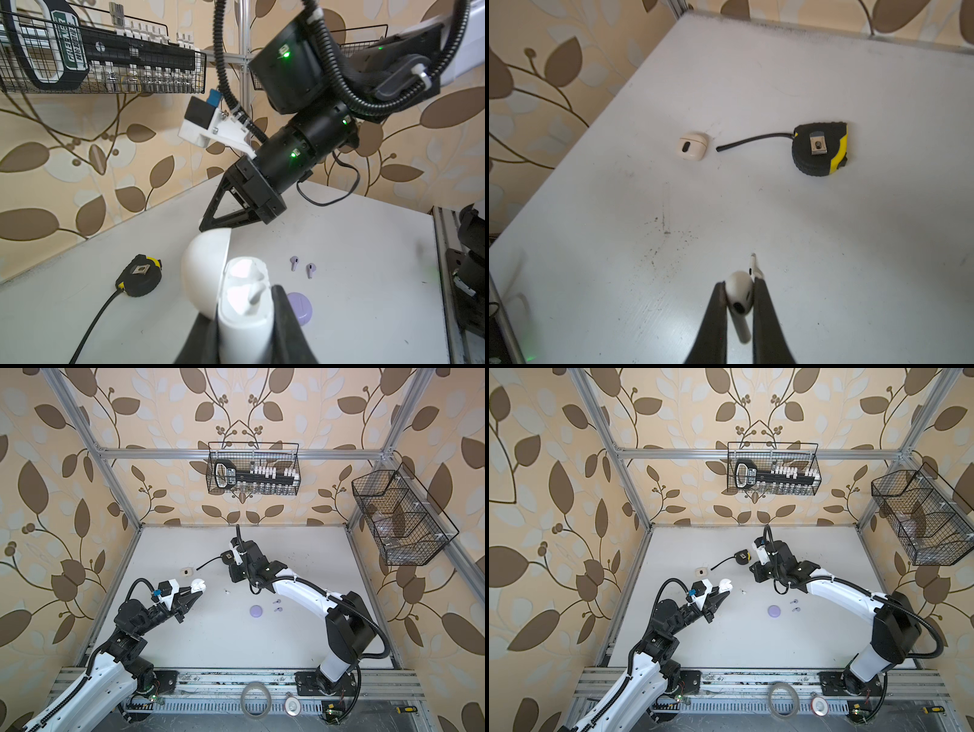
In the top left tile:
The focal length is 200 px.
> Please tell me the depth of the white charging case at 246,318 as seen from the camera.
68 mm
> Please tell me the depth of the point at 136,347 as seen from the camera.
309 mm
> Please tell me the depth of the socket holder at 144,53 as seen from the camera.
405 mm
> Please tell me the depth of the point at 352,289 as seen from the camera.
380 mm
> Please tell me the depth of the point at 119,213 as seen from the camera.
602 mm
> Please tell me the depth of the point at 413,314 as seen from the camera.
337 mm
